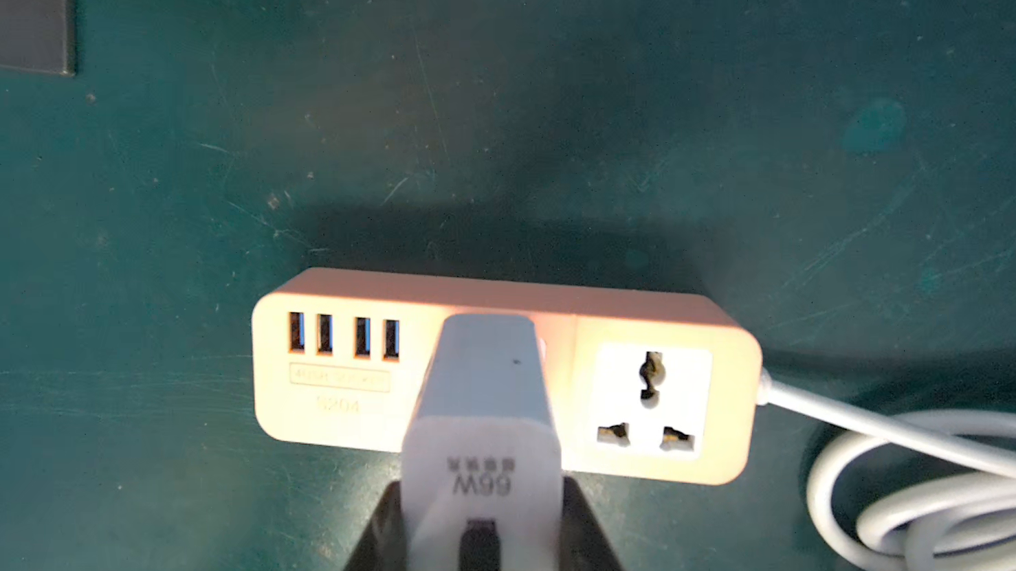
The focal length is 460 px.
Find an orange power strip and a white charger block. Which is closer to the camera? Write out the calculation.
Orange power strip: pixel (339, 378), depth ≈ 15.0 cm
White charger block: pixel (482, 408), depth ≈ 8.0 cm
Comparison: 8.0 < 15.0
Closer to the camera: white charger block
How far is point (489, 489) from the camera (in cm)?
7.7
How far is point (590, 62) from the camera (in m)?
0.158
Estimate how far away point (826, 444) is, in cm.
17.0
